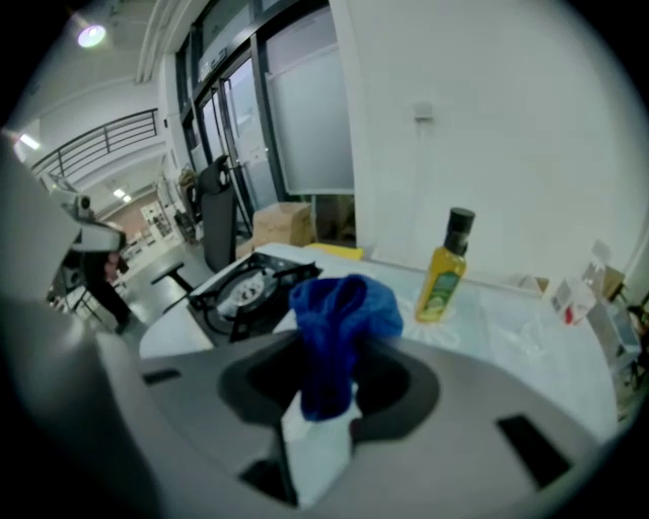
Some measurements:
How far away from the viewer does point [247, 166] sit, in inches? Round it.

approx. 65 in

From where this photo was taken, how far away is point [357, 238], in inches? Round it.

approx. 41 in

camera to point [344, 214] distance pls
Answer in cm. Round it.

approx. 180 cm

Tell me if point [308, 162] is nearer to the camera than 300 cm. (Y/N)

Y

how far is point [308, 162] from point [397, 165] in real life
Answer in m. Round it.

approx. 0.90 m

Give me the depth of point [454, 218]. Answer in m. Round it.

approx. 0.16 m

